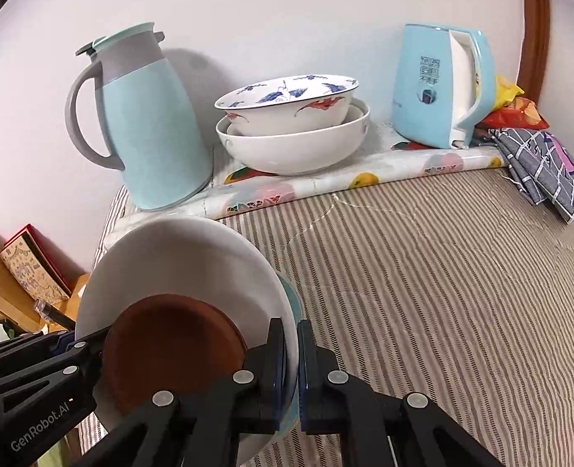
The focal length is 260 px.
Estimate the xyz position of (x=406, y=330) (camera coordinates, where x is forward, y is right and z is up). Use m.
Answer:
(0.183, 0.099, -0.077)

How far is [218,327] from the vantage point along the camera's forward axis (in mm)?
109

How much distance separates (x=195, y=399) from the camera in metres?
0.07

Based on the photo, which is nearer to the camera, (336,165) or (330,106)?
(330,106)

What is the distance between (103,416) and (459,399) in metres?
0.24

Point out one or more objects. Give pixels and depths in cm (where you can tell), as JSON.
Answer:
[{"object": "bigger plain white bowl", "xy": [297, 147], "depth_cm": 24.5}, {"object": "folded checked cloth", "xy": [544, 163]}, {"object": "tall blue jug", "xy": [151, 121], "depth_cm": 23.9}, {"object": "striped cloth", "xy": [431, 289], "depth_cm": 20.3}, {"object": "blue kettle", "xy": [440, 84], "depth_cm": 26.7}]

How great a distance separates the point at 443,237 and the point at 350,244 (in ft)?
0.34

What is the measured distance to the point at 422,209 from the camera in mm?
267

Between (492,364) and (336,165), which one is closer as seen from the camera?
(492,364)

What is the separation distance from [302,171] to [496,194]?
28.0 cm

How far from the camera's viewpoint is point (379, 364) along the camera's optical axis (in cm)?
16.9

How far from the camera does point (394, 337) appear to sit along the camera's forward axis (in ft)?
0.59

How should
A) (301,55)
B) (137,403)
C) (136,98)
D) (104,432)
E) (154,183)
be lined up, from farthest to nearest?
(301,55)
(154,183)
(136,98)
(104,432)
(137,403)

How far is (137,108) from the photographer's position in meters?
0.22

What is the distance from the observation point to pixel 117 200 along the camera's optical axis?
354 millimetres

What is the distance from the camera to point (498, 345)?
155 millimetres

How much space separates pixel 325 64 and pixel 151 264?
0.39 metres

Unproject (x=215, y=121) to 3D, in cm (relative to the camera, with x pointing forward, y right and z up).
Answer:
(38.2, -11.5, 18.5)
